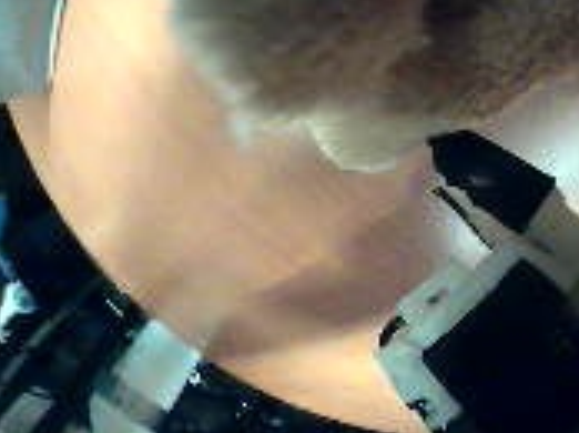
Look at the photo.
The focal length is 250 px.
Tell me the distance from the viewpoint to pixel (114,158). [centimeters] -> Roughly 16.0 cm from the viewpoint.
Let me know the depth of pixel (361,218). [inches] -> 4.5 in from the camera.
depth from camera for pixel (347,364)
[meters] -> Maybe 0.210 m.
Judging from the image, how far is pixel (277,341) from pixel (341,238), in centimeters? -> The distance is about 14.0 cm.
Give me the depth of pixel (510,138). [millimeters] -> I'd estimate 70 mm.
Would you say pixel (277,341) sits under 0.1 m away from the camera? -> no
